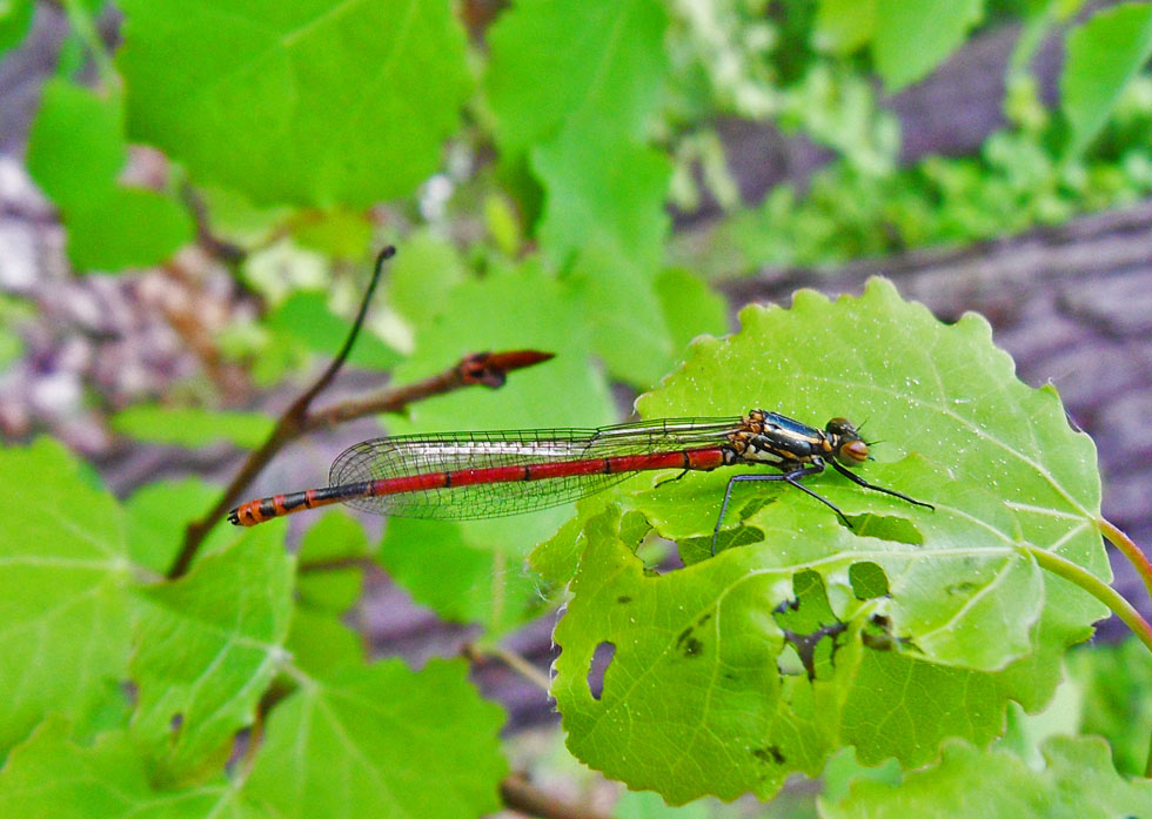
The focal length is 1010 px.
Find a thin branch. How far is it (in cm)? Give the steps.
Pixel: (352, 409)
Endpoints: (168, 571), (549, 353)
Span in pixels = √((549 - 168)² + (571 - 353)²) = 439 px
Actual span ≈ 2.2 cm
Depth = focal length × actual span / span in pixels = 1010 × 2.2 / 439 = 5.1 cm
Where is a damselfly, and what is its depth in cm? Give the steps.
Pixel: (569, 463)
Endpoints: (228, 516), (863, 445)
Span in pixels = √((863 - 228)² + (516 - 445)²) = 639 px
Actual span ≈ 3.8 cm
Depth = focal length × actual span / span in pixels = 1010 × 3.8 / 639 = 6.0 cm
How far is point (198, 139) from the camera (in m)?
0.056
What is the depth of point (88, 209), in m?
0.077
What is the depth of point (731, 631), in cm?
3.8
